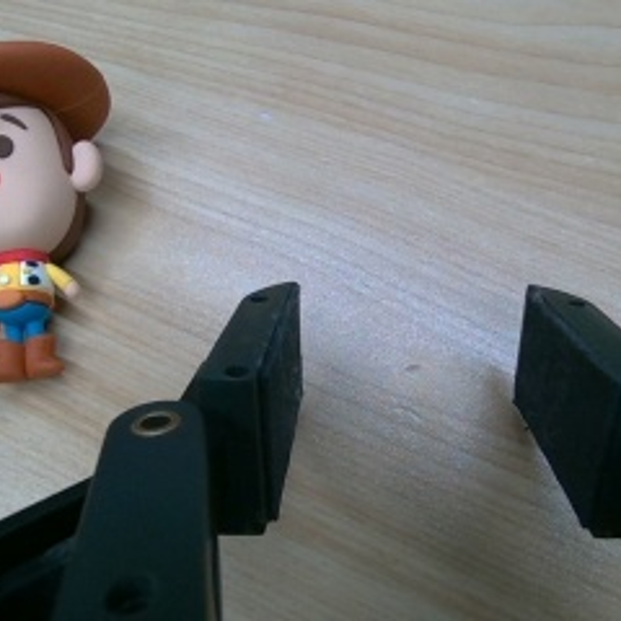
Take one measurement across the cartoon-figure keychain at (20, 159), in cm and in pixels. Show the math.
Real size ~ 6.8 cm
Edges: (6, 41), (48, 377)
Size in the image = sqrt((48 - 6)**2 + (377 - 41)**2) = 339 px
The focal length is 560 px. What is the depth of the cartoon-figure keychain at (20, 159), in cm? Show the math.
Depth = focal length * real size / size in the image = 560 * 6.8 / 339 = 11.2 cm
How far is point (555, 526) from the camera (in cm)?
10.0
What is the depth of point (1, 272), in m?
0.11
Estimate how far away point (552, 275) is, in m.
0.12
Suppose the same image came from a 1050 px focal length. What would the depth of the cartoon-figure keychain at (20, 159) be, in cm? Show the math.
Depth = focal length * real size / size in the image = 1050 * 6.8 / 339 = 21.1 cm
